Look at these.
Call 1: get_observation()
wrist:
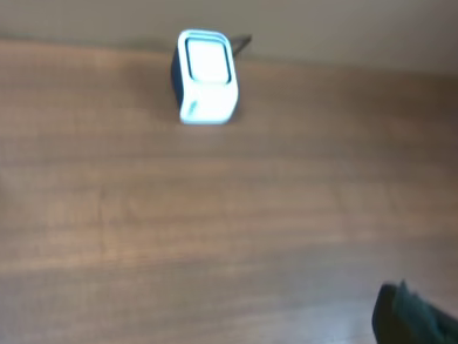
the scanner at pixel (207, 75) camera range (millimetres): 579
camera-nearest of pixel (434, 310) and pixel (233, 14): pixel (434, 310)
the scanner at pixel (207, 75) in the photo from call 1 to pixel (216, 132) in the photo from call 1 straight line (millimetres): 91
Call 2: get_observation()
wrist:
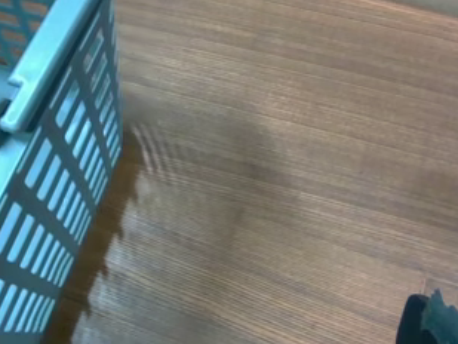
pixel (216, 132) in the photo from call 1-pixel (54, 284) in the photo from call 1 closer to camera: pixel (54, 284) in the photo from call 1
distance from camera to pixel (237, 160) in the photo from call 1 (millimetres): 600
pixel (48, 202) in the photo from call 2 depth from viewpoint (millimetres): 268
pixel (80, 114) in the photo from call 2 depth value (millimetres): 275
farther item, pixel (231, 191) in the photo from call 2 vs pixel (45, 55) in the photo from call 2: pixel (231, 191) in the photo from call 2
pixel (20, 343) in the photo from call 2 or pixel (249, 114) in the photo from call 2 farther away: pixel (249, 114) in the photo from call 2
